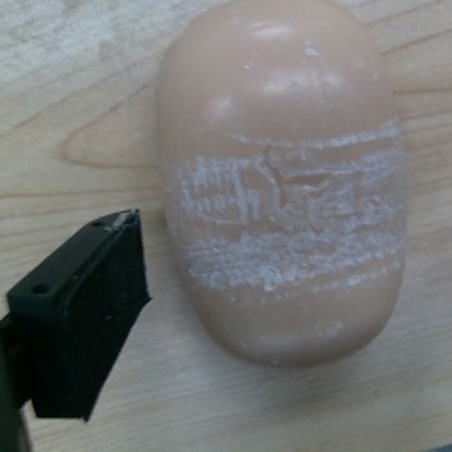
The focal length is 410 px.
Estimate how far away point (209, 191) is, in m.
0.078
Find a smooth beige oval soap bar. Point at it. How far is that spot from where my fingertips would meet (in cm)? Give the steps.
Where the fingertips would meet: pixel (302, 233), depth ≈ 11.2 cm
Smooth beige oval soap bar: pixel (281, 145), depth ≈ 7.5 cm
Ahead = object depth - fingertip depth = 7.5 - 11.2 = -3.7 cm
Right of the fingertips ≈ -0.7 cm
Down from the fingertips ≈ -1.7 cm
Distance = √(ahead² + right² + down²) = √((-3.7)² + (-0.7)² + (-1.7)²) = 4.1 cm
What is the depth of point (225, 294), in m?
0.090
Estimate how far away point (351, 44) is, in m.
0.077
